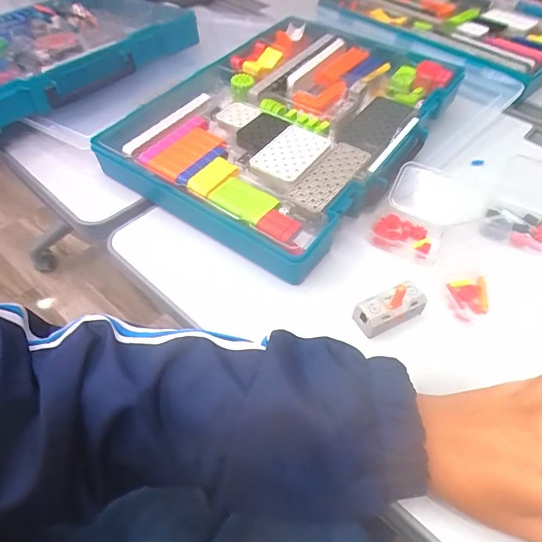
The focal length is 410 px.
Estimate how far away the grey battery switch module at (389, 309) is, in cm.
32.1
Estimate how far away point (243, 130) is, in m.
0.444
